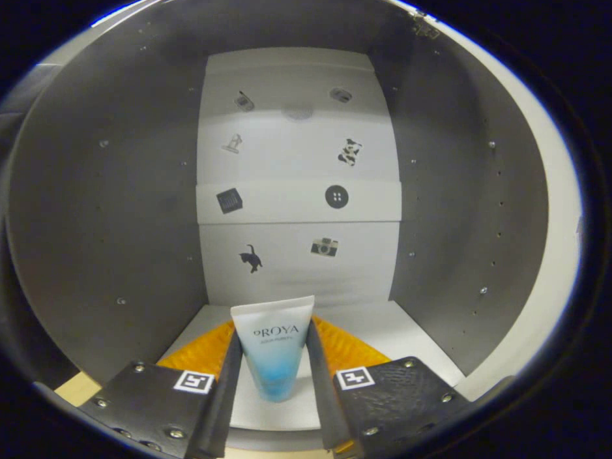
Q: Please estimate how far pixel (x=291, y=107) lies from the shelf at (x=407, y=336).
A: 45.3 cm
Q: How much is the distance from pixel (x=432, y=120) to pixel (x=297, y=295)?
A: 37.7 cm
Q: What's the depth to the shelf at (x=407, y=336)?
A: 23.4 cm
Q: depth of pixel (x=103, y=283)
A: 10.9 cm
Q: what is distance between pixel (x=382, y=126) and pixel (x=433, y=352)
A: 41.6 cm
